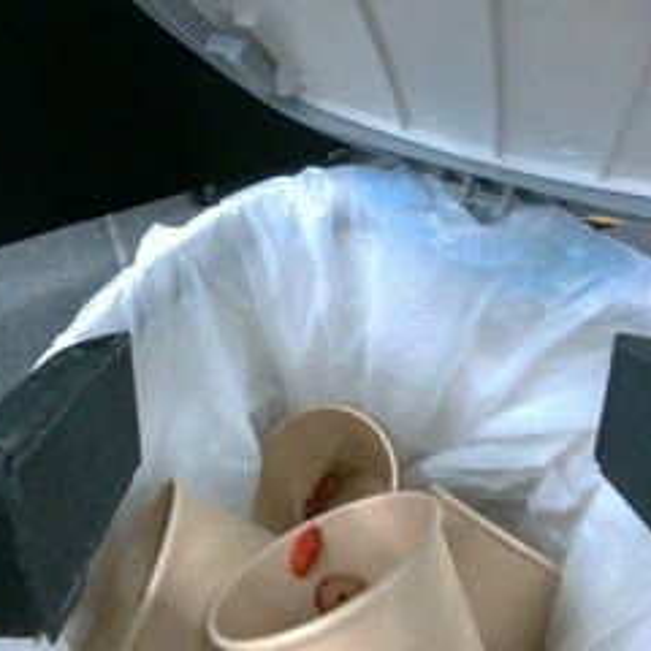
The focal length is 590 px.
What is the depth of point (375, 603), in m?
0.139
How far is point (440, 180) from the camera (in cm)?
21.3
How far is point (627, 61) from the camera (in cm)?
12.6
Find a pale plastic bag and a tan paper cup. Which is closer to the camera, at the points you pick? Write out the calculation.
Pale plastic bag: pixel (334, 294), depth ≈ 24.0 cm
Tan paper cup: pixel (326, 440), depth ≈ 26.6 cm
Depths: 24.0 < 26.6
Closer to the camera: pale plastic bag
